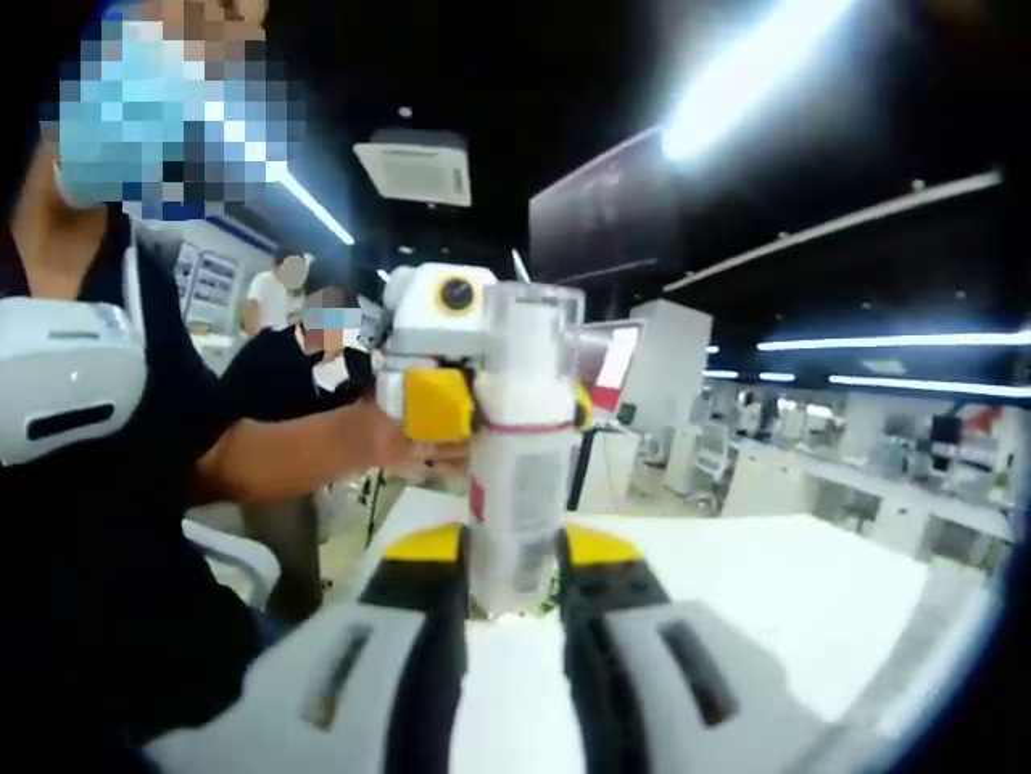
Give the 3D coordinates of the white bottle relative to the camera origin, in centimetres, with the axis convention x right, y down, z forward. (0.2, 2.4, 10.2)
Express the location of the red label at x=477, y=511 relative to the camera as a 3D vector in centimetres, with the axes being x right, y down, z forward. (-1.3, 4.5, 11.1)
